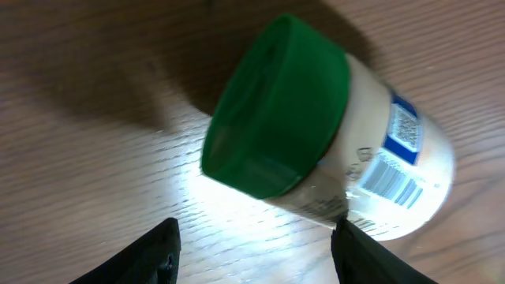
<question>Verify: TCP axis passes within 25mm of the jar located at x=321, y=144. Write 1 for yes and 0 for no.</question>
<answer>0</answer>
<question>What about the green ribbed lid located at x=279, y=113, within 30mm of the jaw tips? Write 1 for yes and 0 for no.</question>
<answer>0</answer>
